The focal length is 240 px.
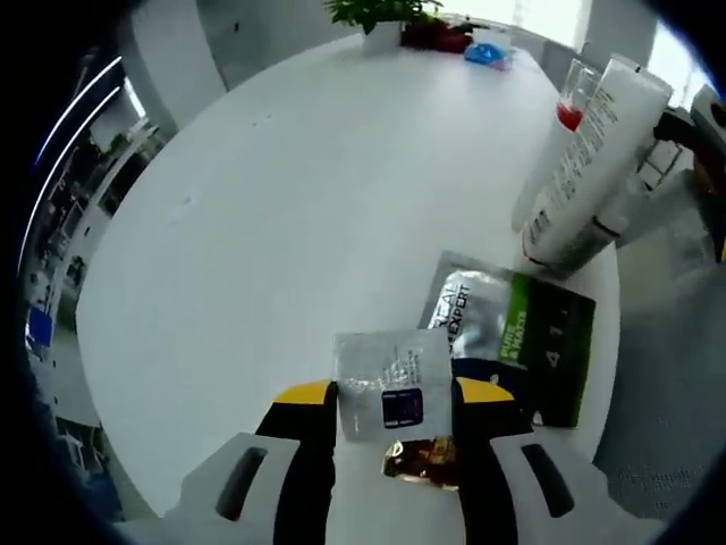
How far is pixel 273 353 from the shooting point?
17.3cm

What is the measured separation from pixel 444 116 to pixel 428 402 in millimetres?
366

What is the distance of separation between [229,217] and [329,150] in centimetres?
15.1

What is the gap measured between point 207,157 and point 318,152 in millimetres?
276

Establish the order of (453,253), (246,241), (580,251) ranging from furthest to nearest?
(246,241) → (453,253) → (580,251)

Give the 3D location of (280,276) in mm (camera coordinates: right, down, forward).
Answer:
(-94, -3, 200)

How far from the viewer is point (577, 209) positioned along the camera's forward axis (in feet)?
0.318

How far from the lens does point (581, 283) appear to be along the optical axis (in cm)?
17.6

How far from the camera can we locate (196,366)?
0.554 ft

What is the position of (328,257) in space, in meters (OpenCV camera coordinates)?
(-0.050, -0.020, 0.204)

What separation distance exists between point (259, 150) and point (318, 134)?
100mm

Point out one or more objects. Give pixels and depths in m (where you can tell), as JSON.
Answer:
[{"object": "gold foil packet", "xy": [423, 458], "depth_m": 0.133}, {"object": "white table", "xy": [284, 194], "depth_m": 0.244}, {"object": "red collar", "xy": [573, 105]}, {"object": "tall white tube", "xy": [596, 148]}, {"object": "small silver sachet", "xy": [391, 384], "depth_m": 0.123}]

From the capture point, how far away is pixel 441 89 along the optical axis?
348 mm

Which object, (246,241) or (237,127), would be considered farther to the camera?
(237,127)

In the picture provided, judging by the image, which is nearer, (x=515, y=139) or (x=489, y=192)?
(x=489, y=192)

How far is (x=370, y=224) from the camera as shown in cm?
21.6

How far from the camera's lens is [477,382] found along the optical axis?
94mm

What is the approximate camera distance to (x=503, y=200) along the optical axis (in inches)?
8.62
